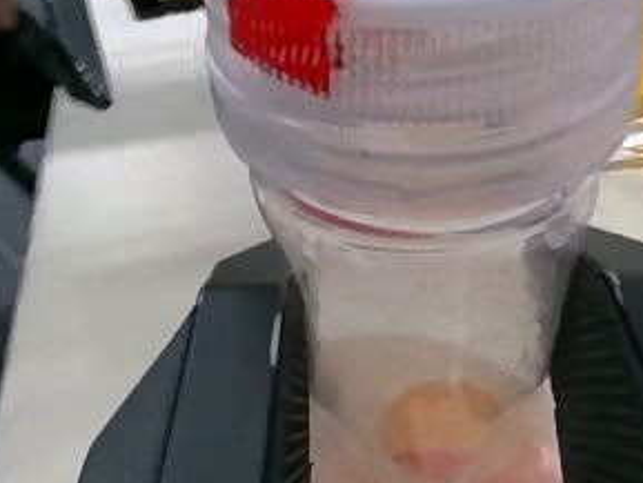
Determine whether the point at column 381, row 183 is positioned at a distance of less than 0.03 metres from the camera.
No.
Determine whether the point at column 277, row 152 is positioned at a distance of less than 0.029 metres from the camera.
No.
Determine whether the point at column 537, row 32 is positioned at a distance of less than 0.09 metres from the camera.
Yes.
Determine whether the point at column 486, row 252 is positioned at a distance of less than 0.2 metres from the camera.
Yes.
Determine whether the point at column 537, row 241 is positioned at a distance of less than 0.1 metres from the camera.
Yes.
Determine whether the point at column 488, row 470 is positioned at a distance of less than 0.06 metres from the camera.
No.
Would you say the point at column 512, row 214 sits under 0.03 metres away from the camera?
No.
